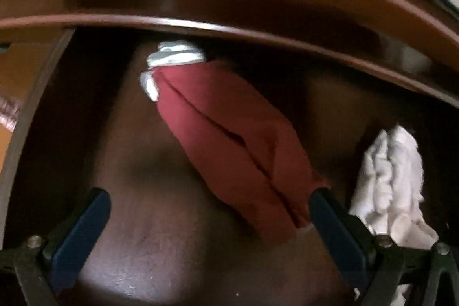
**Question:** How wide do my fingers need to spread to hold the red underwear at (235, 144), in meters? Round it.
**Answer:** About 0.06 meters across.

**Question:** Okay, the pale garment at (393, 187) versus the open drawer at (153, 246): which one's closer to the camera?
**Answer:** Going with the pale garment.

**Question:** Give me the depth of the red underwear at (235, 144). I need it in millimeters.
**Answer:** 135 millimeters, roughly.

